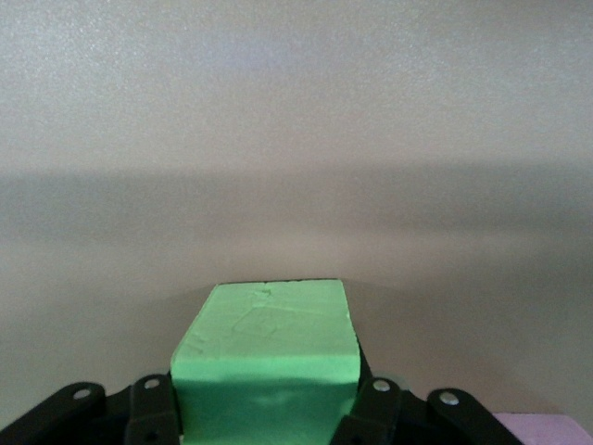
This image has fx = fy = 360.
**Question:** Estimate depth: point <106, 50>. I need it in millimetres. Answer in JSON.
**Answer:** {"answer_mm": 139}

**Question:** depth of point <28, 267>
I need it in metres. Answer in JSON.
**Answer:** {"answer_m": 0.164}

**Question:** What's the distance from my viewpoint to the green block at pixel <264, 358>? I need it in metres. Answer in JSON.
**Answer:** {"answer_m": 0.108}

